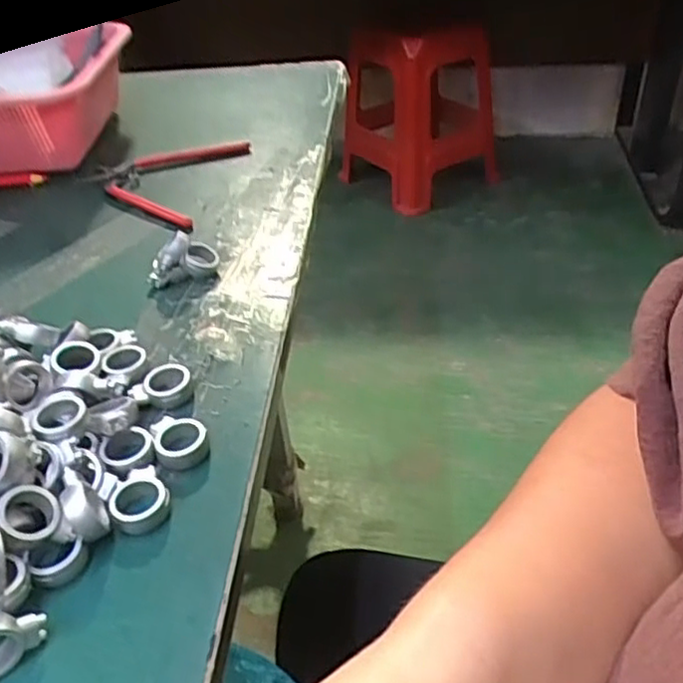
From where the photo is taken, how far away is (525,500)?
0.849 feet

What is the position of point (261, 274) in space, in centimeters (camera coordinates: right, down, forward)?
(-5.3, -4.5, 46.1)

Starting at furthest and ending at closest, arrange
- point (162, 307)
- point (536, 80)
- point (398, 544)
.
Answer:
point (536, 80), point (398, 544), point (162, 307)

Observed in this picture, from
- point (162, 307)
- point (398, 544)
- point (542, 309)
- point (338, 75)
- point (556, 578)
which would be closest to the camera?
point (556, 578)

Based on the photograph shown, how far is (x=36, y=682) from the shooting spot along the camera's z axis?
261 mm

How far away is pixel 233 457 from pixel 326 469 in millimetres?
934

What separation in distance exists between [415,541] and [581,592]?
38.02 inches

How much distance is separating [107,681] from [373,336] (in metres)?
1.310

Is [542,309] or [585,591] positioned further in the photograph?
[542,309]

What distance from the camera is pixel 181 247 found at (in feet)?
1.486

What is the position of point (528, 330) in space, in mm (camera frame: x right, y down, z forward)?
(427, -26, 1583)

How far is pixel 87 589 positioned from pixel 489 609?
0.175 m

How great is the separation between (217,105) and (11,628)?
55.2 cm

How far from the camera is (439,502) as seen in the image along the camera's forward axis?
3.934 feet

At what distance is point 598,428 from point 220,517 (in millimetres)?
168

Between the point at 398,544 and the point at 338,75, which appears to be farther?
the point at 398,544

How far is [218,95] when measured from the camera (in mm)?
695

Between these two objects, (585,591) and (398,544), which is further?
(398,544)

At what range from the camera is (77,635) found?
0.274m

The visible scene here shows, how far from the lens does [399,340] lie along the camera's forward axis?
155.3 centimetres

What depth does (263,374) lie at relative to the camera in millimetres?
389

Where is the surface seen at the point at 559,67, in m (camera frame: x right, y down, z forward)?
(0.591, -0.745, 1.883)

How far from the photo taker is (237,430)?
1.158ft
